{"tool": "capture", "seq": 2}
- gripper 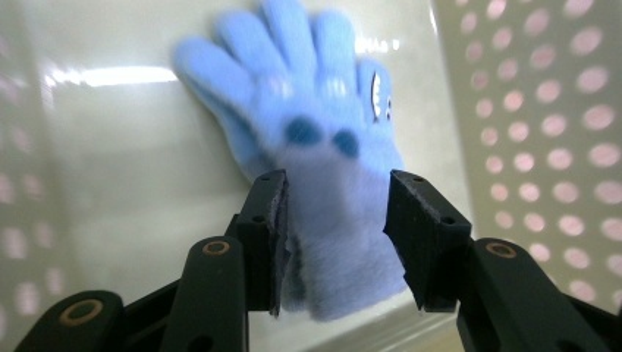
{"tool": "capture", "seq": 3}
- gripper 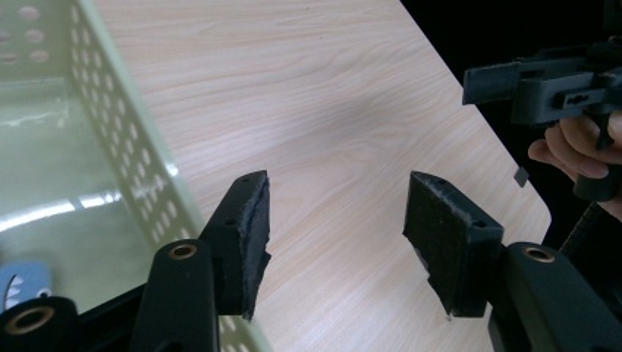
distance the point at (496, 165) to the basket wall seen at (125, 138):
0.499 metres
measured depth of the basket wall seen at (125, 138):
0.174 metres
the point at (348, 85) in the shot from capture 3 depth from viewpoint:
0.381 metres
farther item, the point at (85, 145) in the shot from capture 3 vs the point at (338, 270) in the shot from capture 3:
the point at (338, 270) in the shot from capture 3
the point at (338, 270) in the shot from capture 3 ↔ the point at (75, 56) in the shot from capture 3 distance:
0.239 metres
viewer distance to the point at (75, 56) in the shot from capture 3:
0.194 metres
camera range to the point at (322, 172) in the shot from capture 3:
0.305 metres
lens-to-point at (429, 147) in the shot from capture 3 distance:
0.414 metres
